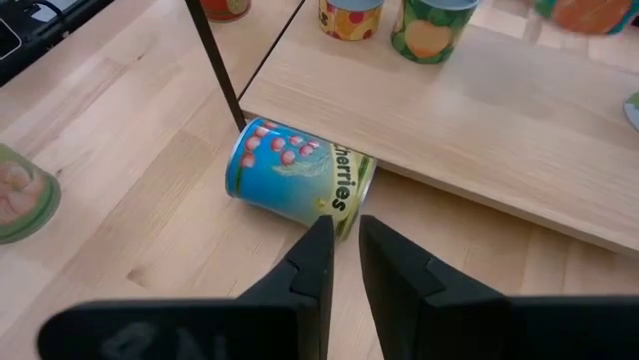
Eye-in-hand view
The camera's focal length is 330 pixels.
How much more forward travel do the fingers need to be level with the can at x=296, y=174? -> 4.6 in.
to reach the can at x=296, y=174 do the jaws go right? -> No.
